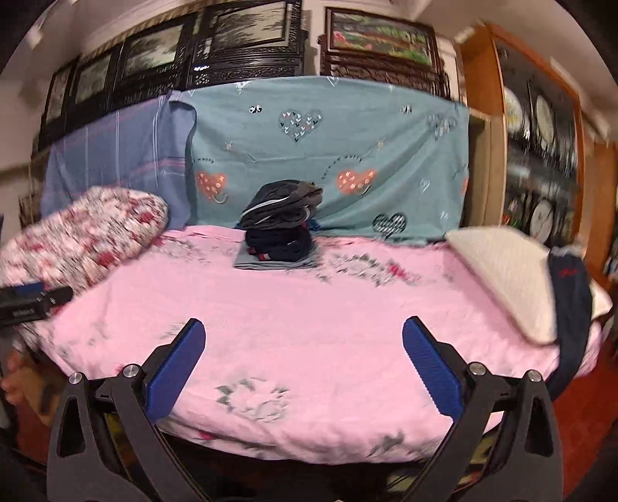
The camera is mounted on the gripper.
- hey which is further back, the white pillow near column 506, row 270 or the spot at pixel column 438, row 274
[A] the spot at pixel column 438, row 274
[B] the white pillow near column 506, row 270
- A
- Give me the range from the camera to the spot at pixel column 489, row 251.
[A] 62.3 centimeters
[B] 128.7 centimeters
- A
- Straight-line distance, the white pillow near column 506, row 270 to the spot at pixel column 175, row 212?
[A] 58.1 centimeters
[B] 186.0 centimeters
[C] 126.2 centimeters
[D] 85.7 centimeters
- C
- Quick one: depth of the spot at pixel column 175, row 212?
[A] 55.6 centimeters
[B] 93.1 centimeters
- B
- Let me know the depth of the spot at pixel column 270, row 128.
[A] 142.1 centimeters
[B] 240.5 centimeters
[C] 83.9 centimeters
- C
- Tell me how far it is between the spot at pixel column 438, row 274 and the spot at pixel column 164, row 225.
[A] 112.1 centimeters
[B] 55.0 centimeters
- A
- For this image, determine the depth of the spot at pixel column 313, row 174.
[A] 89.3 centimeters
[B] 150.8 centimeters
[C] 52.9 centimeters
[D] 31.4 centimeters
- A
- So how far away from us is the spot at pixel column 164, row 225 in this picture?
[A] 148.4 centimeters
[B] 243.9 centimeters
[C] 400.9 centimeters
[D] 90.3 centimeters
- D
